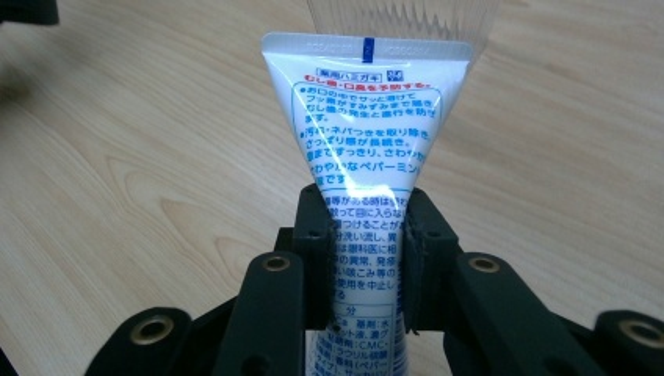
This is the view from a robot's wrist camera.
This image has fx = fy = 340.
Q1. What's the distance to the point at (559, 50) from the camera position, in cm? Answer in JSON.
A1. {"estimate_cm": 23.7}

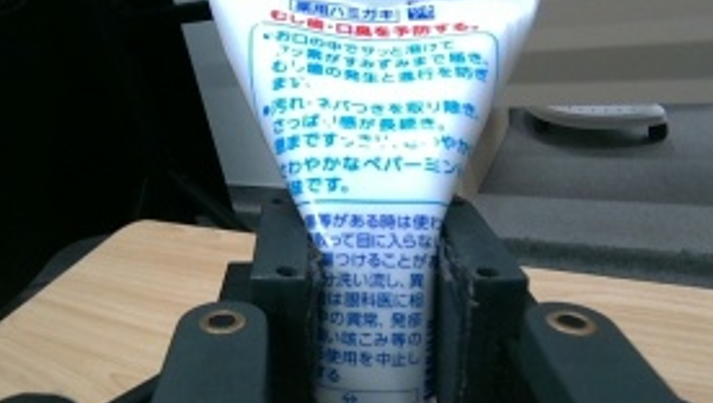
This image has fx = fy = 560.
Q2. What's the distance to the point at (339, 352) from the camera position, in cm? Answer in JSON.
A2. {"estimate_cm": 8.7}

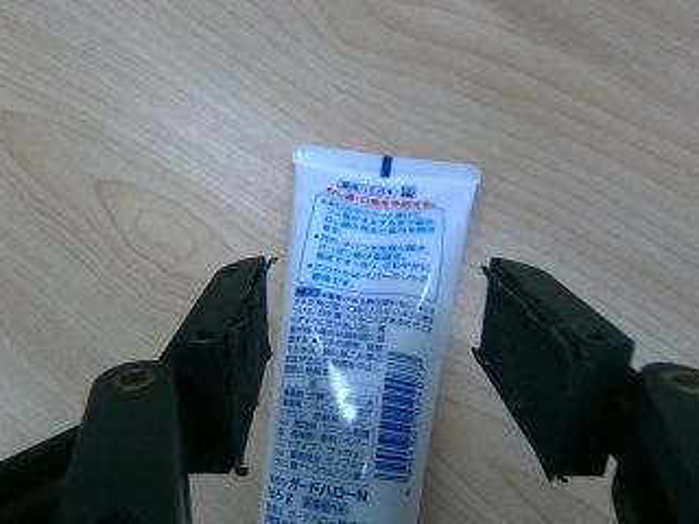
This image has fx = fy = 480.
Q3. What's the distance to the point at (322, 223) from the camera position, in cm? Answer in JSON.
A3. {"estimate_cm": 14.6}

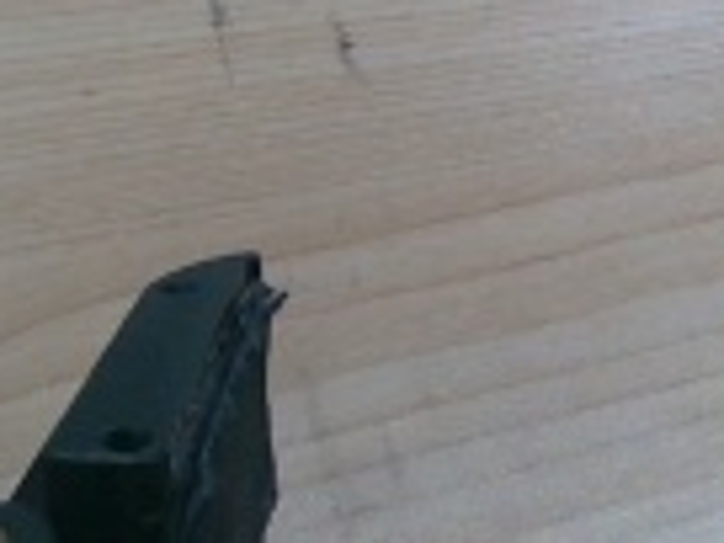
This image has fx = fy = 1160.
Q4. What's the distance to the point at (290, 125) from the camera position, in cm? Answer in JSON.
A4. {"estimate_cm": 19.8}

